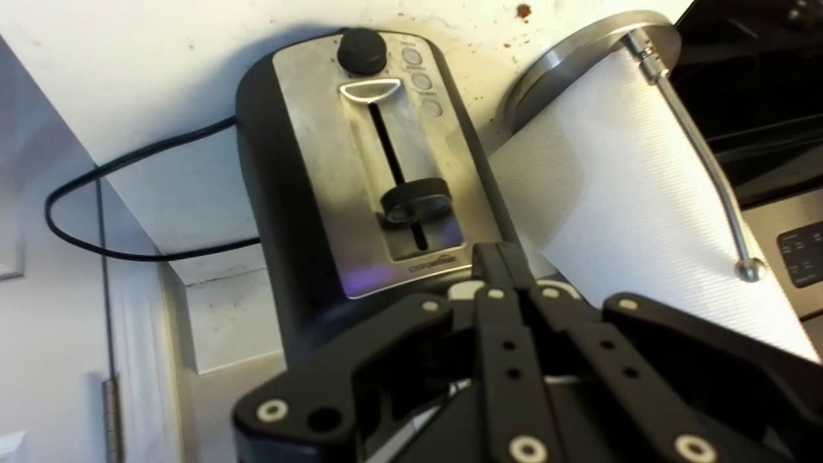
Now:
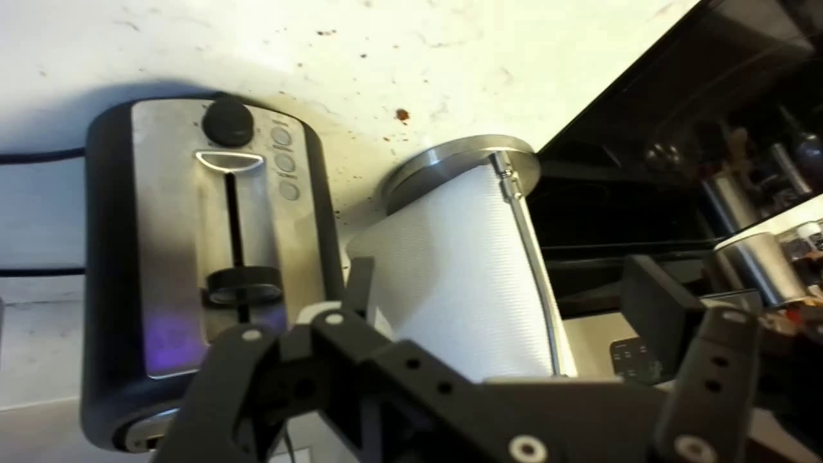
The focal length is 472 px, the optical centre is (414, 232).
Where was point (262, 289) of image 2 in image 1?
[433, 200]
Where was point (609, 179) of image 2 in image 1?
[745, 56]
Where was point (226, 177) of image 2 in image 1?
[370, 108]
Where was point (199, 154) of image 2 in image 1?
[343, 88]
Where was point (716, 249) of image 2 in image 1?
out of view
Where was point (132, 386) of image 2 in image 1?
[334, 310]
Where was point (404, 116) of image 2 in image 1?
[525, 11]
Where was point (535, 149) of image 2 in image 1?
[672, 21]
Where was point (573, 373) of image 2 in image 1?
[762, 258]
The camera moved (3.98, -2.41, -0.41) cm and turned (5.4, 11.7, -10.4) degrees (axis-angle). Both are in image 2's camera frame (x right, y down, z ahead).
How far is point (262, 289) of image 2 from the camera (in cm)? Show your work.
Same point in image 1: (433, 200)
Lens distortion: small
With the camera's turn undone = (433, 200) rotated by (-5.4, -11.7, 10.4) degrees = (338, 240)
Shift in x = 338 - 262 = 76 px
Pixels from centre = 338 - 414 = -76 px
Depth = (focal length × move right - pixels from centre × move ahead) / shift = (472 × 3.98 - (-76) × (-0.41)) / 76 = (1878.56 - 31.16) / 76 = 1847.4 / 76 = 24.3 cm
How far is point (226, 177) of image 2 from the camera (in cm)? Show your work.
Same point in image 1: (370, 108)
Lens distortion: small
With the camera's turn undone = (370, 108) rotated by (-5.4, -11.7, 10.4) degrees = (292, 136)
Shift in x = 292 - 226 = 66 px
Pixels from centre = 292 - 414 = -122 px
Depth = (focal length × move right - pixels from centre × move ahead) / shift = (472 × 3.98 - (-122) × (-0.41)) / 66 = (1878.56 - 50.02) / 66 = 1828.54 / 66 = 27.7 cm
